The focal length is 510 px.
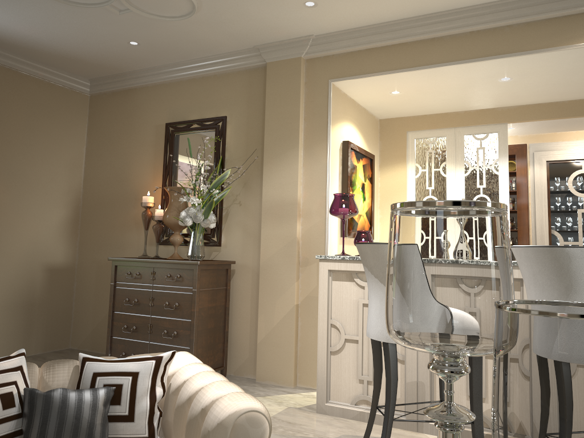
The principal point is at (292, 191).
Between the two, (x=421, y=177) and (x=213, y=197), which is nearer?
(x=213, y=197)

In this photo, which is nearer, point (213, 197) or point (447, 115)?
point (213, 197)

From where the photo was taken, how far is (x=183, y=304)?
3325 millimetres

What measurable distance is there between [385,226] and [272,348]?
1509mm

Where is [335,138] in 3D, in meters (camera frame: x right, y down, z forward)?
(0.30, -0.38, 3.55)

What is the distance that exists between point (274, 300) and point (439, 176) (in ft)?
5.76

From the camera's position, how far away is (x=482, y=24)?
303 centimetres

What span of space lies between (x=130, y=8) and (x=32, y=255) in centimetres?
221

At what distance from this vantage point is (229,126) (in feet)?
12.7

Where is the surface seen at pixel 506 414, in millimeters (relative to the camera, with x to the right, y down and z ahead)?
(323, 336, 762)

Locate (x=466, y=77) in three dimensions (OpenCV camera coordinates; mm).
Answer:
(1159, -760, 3348)

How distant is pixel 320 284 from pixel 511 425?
7.06 feet

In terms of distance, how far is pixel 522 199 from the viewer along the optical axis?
523 centimetres

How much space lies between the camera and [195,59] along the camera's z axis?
403 centimetres

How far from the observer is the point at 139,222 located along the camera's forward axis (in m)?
4.18

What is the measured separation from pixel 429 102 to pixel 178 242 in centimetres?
219

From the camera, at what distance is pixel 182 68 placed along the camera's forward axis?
4.11 meters

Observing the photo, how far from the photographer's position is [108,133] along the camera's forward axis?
4475mm

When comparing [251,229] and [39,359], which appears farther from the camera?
[39,359]

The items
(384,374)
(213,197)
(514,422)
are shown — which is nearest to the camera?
(514,422)

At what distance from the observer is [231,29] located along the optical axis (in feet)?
11.3

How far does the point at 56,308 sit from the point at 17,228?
77 centimetres

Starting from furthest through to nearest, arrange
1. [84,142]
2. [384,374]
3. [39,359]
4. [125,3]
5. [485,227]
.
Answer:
1. [84,142]
2. [39,359]
3. [125,3]
4. [384,374]
5. [485,227]
